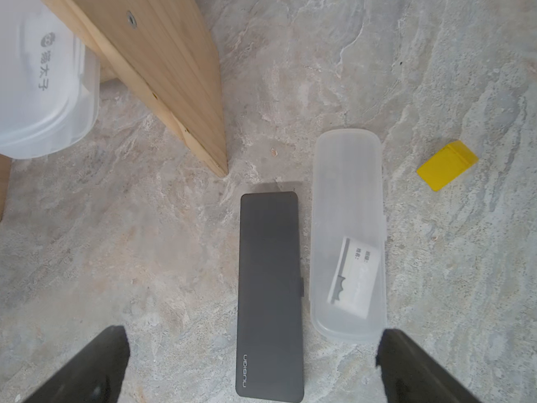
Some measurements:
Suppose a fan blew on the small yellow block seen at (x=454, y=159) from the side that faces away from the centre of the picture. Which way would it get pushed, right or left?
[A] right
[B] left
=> B
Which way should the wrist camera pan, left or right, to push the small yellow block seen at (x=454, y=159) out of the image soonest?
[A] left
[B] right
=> A
